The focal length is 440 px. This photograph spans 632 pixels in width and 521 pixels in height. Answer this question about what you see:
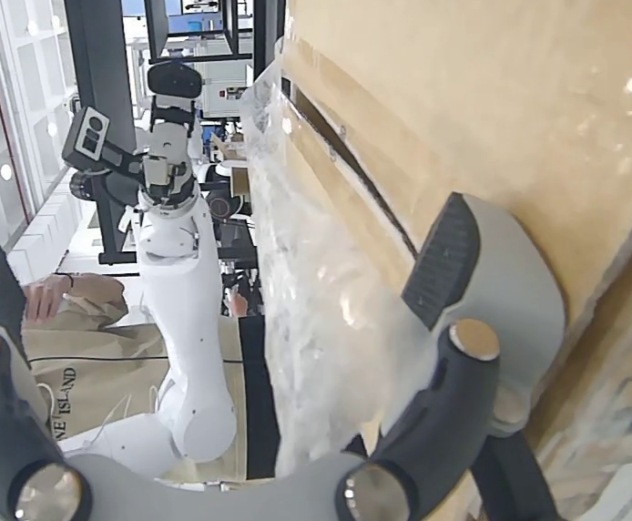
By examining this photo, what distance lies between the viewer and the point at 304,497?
66 millimetres

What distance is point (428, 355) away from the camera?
0.287 feet

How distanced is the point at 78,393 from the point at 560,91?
87.1 centimetres

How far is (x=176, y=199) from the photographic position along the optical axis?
0.509 m

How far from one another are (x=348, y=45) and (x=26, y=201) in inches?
224.63

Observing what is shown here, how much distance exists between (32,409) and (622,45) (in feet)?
0.371

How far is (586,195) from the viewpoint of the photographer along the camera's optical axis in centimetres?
8.1

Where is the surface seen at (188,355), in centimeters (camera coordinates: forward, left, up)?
(60.0, 17.5, -13.4)

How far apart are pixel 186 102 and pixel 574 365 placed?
1.406 ft

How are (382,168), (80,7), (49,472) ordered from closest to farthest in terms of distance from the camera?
(49,472) → (382,168) → (80,7)

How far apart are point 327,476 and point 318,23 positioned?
21.1 cm

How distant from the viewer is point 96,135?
447 millimetres

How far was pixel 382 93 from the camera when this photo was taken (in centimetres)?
15.4

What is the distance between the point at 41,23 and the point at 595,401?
624.4 cm

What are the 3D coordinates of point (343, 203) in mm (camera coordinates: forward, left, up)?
(192, -10, 22)

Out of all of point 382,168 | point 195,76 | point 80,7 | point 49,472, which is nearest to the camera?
point 49,472

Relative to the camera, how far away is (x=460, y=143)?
0.113 meters

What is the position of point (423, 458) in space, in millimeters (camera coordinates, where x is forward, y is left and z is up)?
(75, -15, -30)

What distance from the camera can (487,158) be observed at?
10.3 cm

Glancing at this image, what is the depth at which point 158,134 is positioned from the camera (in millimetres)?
441

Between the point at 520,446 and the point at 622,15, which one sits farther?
the point at 520,446

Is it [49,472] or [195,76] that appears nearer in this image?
[49,472]
